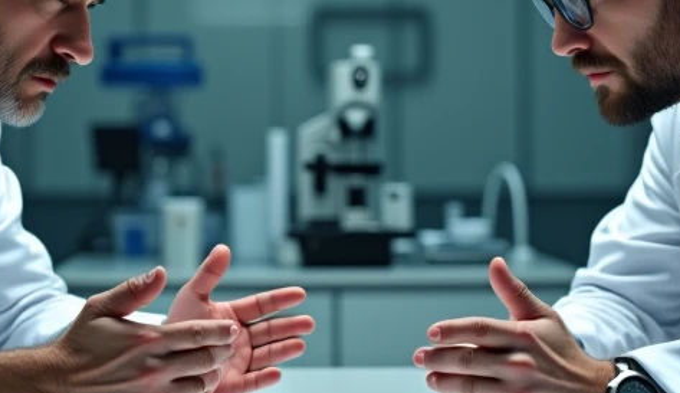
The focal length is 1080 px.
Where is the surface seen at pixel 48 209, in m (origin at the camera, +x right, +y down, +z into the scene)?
(-1.36, 0.06, 5.02)

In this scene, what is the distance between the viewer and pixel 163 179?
4.20 meters

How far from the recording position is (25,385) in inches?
42.9

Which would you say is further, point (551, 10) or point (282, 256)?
point (282, 256)

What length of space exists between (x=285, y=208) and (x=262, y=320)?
2.45 meters

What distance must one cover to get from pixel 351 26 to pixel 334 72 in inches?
63.7

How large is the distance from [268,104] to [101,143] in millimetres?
1228

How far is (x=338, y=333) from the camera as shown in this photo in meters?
3.19

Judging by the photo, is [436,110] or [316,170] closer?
[316,170]

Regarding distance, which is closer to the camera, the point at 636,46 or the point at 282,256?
the point at 636,46

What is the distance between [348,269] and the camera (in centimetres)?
335

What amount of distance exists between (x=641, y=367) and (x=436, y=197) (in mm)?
4052

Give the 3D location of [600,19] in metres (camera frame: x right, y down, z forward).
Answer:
(0.36, -0.24, 1.51)

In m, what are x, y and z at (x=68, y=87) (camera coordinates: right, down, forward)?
(-1.25, -0.50, 4.93)

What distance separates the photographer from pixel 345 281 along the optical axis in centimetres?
318

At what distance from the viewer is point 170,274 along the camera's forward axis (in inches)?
128

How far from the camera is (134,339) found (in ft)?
3.63

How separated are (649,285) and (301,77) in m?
3.53

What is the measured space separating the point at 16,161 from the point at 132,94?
63cm

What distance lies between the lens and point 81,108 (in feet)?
16.2

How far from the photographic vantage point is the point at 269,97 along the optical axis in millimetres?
5035

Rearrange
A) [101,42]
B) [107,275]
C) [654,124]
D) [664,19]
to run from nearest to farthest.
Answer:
1. [664,19]
2. [654,124]
3. [107,275]
4. [101,42]

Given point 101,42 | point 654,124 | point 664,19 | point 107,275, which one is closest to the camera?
point 664,19
